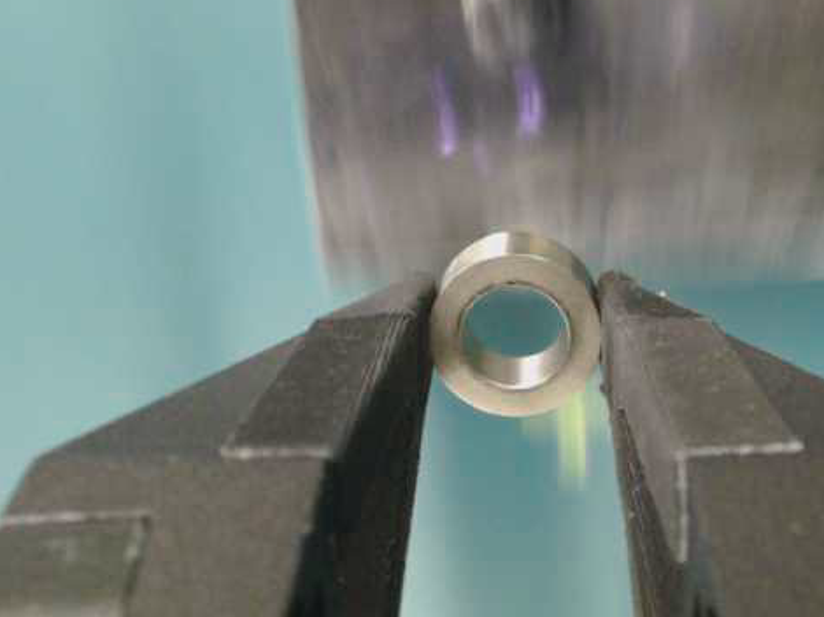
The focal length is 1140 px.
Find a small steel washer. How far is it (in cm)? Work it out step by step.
Position in the image: (514, 393)
Endpoints: (516, 232), (516, 416)
Size in pixels = 416 - 232 = 184 px
Actual size ~ 2.6 cm
Depth = focal length * actual size / size in pixels = 1140 * 2.6 / 184 = 16.1 cm
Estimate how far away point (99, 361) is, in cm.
26.1
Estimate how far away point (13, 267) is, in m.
0.26
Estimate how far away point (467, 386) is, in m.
0.16
